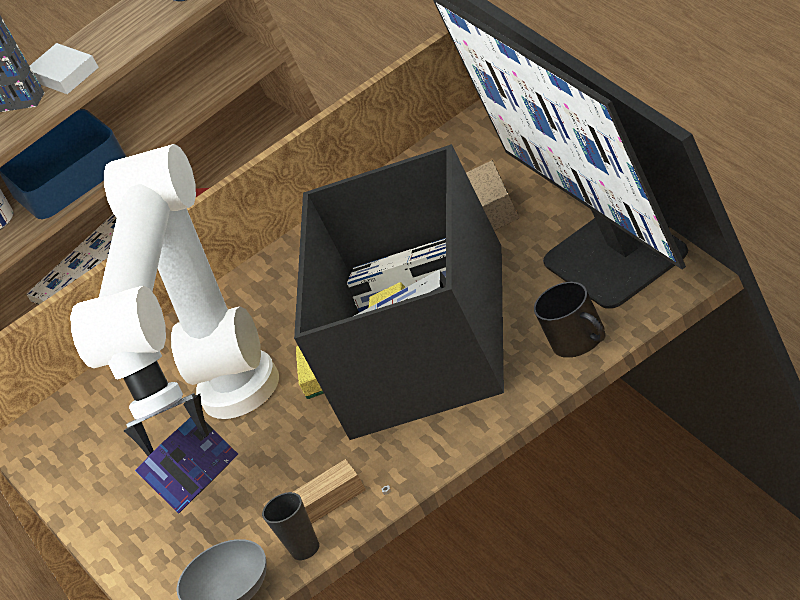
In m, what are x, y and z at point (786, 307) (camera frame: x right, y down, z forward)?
(0.712, 0.014, 6.335)

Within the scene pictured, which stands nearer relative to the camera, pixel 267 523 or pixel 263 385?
pixel 267 523

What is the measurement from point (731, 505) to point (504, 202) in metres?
0.733

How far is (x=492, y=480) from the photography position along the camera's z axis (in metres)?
6.289

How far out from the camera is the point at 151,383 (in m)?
5.271

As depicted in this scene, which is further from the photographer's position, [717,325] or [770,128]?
[770,128]

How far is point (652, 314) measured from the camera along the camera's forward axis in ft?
17.530

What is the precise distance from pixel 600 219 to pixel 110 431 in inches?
35.25

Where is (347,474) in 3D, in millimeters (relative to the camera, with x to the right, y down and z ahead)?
(-81, 268, 5281)

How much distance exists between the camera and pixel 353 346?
17.346 feet

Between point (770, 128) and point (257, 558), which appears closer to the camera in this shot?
point (257, 558)

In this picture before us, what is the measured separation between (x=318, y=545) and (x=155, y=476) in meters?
0.269

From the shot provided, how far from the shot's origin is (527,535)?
20.121 feet

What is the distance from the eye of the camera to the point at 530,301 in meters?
5.493

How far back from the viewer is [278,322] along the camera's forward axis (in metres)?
5.724

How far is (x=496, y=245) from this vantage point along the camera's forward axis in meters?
5.604

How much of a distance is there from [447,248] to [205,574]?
62.3cm
